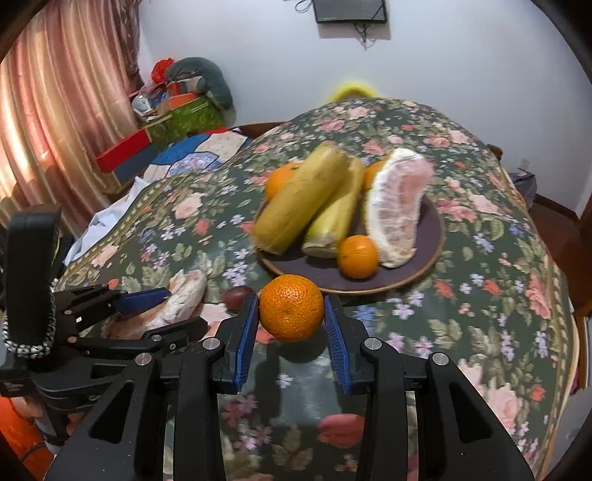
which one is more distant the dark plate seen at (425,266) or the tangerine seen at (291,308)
It's the dark plate.
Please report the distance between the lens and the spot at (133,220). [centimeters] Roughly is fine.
Somewhere near 35 centimeters.
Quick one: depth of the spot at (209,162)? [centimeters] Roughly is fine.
Roughly 83 centimeters.
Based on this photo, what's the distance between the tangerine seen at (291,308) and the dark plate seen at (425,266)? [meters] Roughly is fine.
roughly 0.12 meters
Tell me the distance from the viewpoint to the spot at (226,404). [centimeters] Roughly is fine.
Approximately 12 centimeters.
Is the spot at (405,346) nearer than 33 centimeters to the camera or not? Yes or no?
yes
